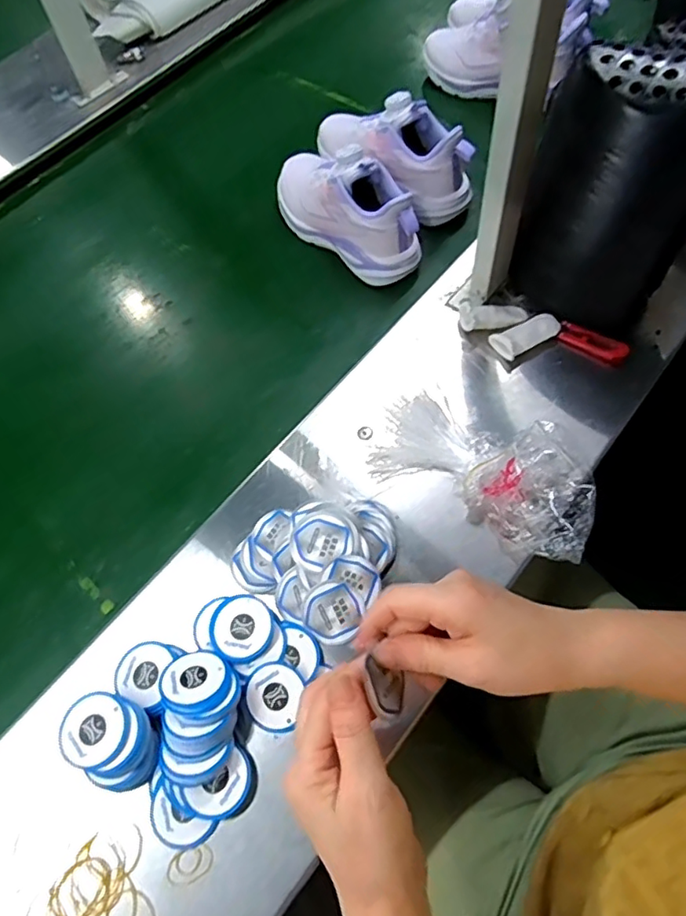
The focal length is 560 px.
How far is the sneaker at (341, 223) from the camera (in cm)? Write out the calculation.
Edge pixels: (283, 164), (421, 259)
True size across the view ~ 18.9 cm
Size in the image = sqrt((421 - 283)**2 + (259 - 164)**2) = 168 px
Distance = focal length * true size / size in the image = 560 * 18.9 / 168 = 63.0 cm
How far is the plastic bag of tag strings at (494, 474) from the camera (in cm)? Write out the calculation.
Edge pixels: (372, 450), (593, 523)
True size across the view ~ 20.1 cm
Size in the image = sqrt((593 - 372)**2 + (523 - 450)**2) = 233 px
Distance = focal length * true size / size in the image = 560 * 20.1 / 233 = 48.3 cm
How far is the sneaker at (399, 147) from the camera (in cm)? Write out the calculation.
Edge pixels: (331, 114), (466, 208)
True size across the view ~ 19.9 cm
Size in the image = sqrt((466 - 331)**2 + (208 - 114)**2) = 165 px
Distance = focal length * true size / size in the image = 560 * 19.9 / 165 = 67.5 cm
